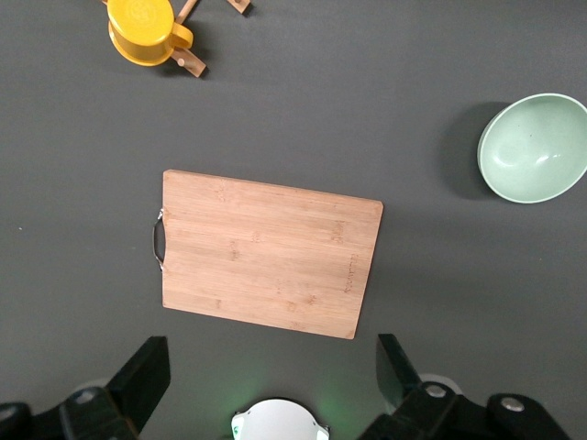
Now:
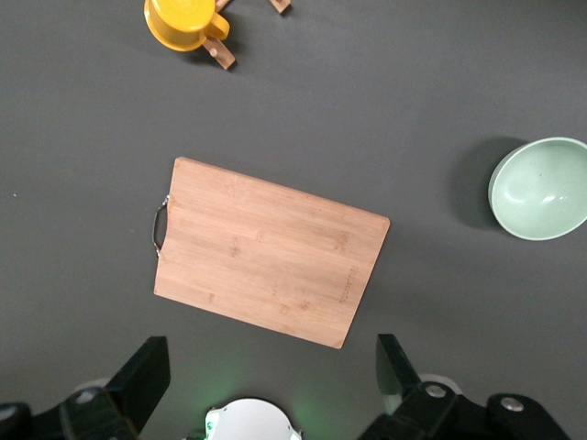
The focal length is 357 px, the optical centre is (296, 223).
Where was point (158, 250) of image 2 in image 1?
[160, 264]
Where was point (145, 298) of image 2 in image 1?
[156, 312]
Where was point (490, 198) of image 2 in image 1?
[480, 166]
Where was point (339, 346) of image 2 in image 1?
[352, 337]
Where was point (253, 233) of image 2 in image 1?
[249, 234]
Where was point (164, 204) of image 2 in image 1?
[159, 218]
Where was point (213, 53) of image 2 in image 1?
[180, 63]
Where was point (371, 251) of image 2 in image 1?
[369, 237]
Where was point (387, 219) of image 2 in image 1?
[379, 202]
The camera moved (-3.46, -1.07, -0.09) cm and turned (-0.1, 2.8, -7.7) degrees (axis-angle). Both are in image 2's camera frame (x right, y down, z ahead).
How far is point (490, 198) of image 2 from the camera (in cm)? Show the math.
Same point in image 1: (480, 166)
Lens distortion: small
Without the rotation = (480, 166) rotated by (0.1, -2.8, 7.7) degrees = (464, 190)
Disparity in x = 464 - 490 = -26 px
Pixels from centre = 464 - 296 = 168 px
Depth = (focal length · move right - pixels from centre · move ahead) / disparity = (357 · (-3.46) - 168 · (-0.09)) / (-26) = (-1235.22 - (-15.12)) / (-26) = -1220.1 / (-26) = 46.9 cm
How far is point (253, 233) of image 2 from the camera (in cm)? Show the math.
Same point in image 1: (249, 234)
Lens distortion: small
Without the rotation = (249, 234) rotated by (0.1, -2.8, 7.7) degrees = (230, 226)
Disparity in x = 230 - 253 = -23 px
Pixels from centre = 230 - 296 = -66 px
Depth = (focal length · move right - pixels from centre · move ahead) / disparity = (357 · (-3.46) - (-66) · (-0.09)) / (-23) = (-1235.22 - 5.94) / (-23) = -1241.16 / (-23) = 54.0 cm
